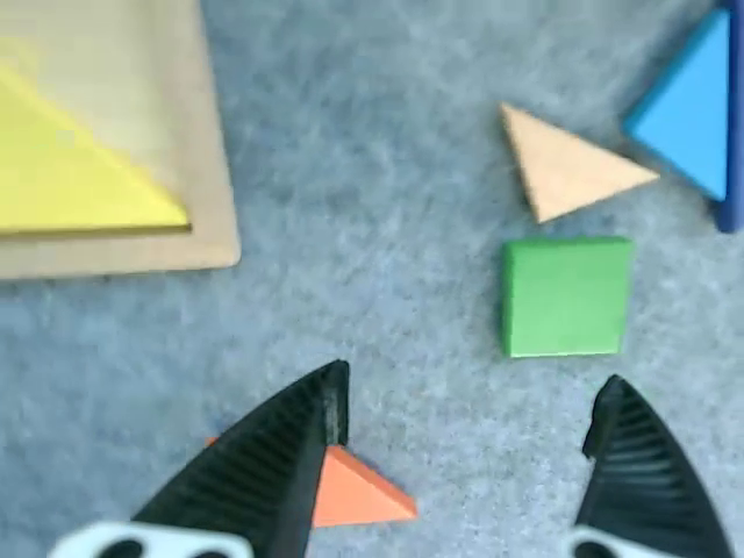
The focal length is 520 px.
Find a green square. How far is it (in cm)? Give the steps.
Position in the image: (566, 294)
Edges: (501, 297), (628, 297)
Size in pixels = 628 - 501 = 127 px
True size: about 3.6 cm
Distance from the camera = focal length * true size / size in pixels = 520 * 3.6 / 127 = 14.7 cm
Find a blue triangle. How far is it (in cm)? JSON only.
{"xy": [695, 109], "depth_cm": 13.5}
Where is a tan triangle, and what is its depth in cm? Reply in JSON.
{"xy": [566, 173], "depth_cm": 14.0}
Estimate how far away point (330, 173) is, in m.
0.148
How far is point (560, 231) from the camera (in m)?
0.155
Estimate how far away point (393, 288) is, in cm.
16.0
